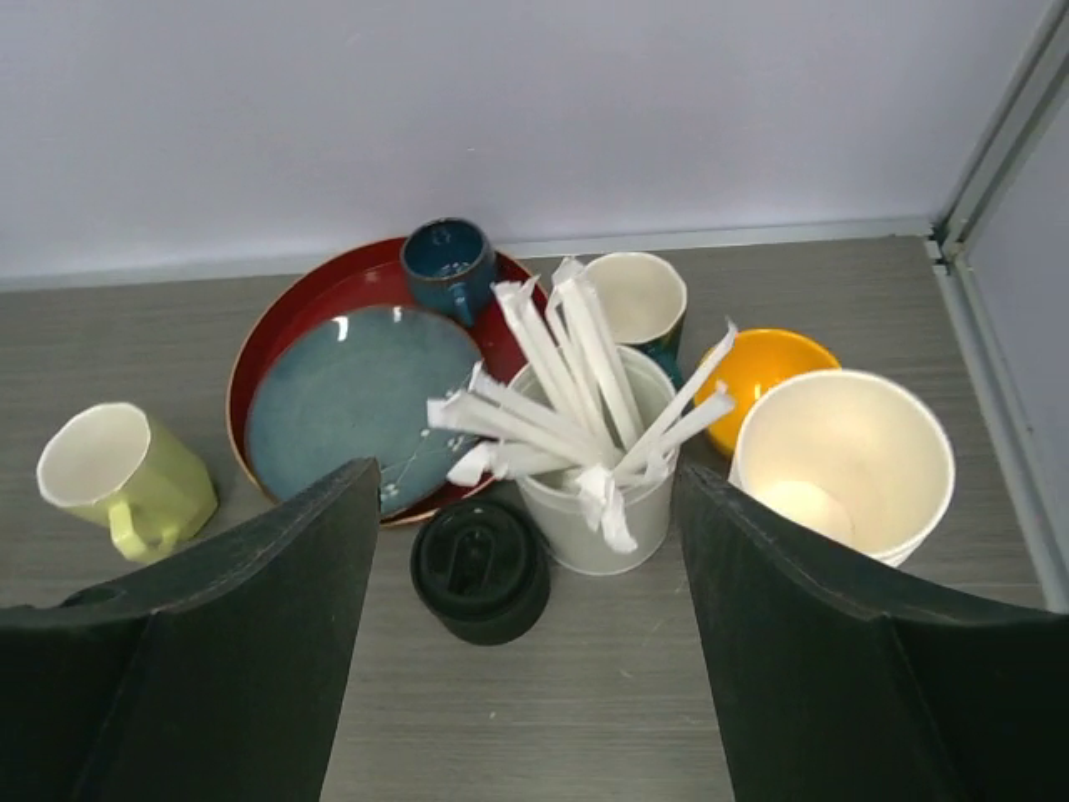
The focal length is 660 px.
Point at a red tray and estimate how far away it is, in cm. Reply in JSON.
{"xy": [364, 276], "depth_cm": 65.2}
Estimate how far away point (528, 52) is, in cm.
50.2
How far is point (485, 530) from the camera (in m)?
0.43
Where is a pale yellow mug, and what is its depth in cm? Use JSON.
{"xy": [112, 468], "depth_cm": 49.8}
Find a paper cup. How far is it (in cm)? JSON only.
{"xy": [841, 450], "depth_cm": 32.9}
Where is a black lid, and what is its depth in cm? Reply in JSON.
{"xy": [480, 568], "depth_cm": 42.5}
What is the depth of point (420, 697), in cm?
45.3
